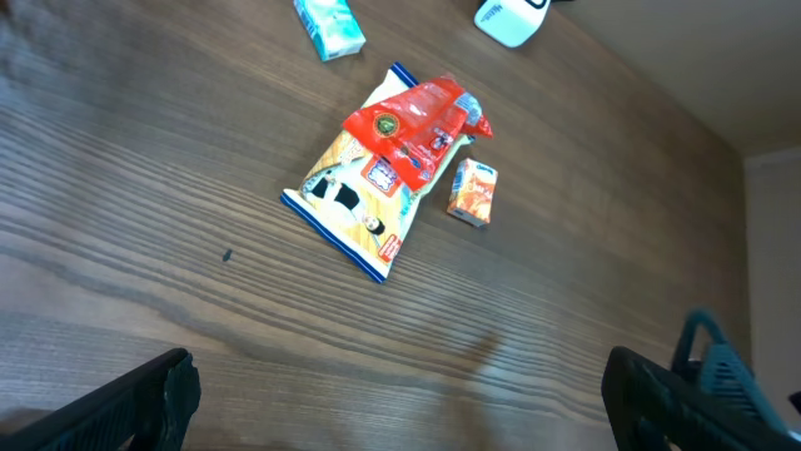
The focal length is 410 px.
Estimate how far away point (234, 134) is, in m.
0.403
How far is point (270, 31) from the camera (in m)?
0.438
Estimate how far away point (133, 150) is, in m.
0.359
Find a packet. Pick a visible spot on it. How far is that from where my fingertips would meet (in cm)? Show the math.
Where the fingertips would meet: at (397, 370), depth ≈ 9.5 cm
Packet: at (354, 201), depth ≈ 41.3 cm
Forward = object depth - fingertip depth = 41.3 - 9.5 = 31.8 cm
Right of the fingertips ≈ -4.6 cm
Down from the fingertips ≈ -5.9 cm
Straight-line distance = sqrt(forward^2 + right^2 + down^2) = sqrt(31.8^2 + (-4.6)^2 + (-5.9)^2) = 32.7 cm
